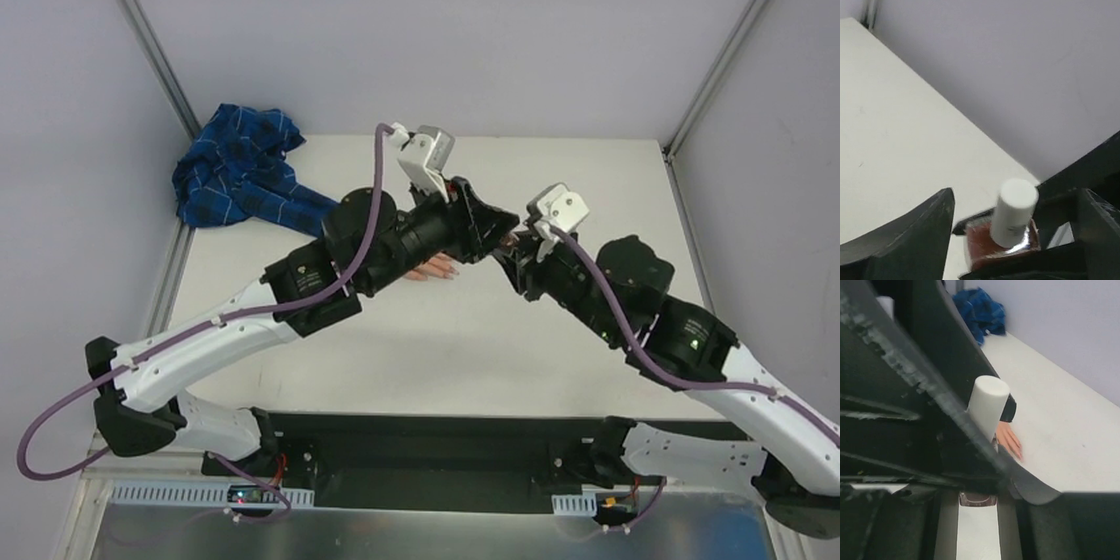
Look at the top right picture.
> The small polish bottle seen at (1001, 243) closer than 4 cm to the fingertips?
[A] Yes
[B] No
A
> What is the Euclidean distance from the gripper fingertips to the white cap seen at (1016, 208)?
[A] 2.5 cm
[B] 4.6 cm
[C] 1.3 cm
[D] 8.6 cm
A
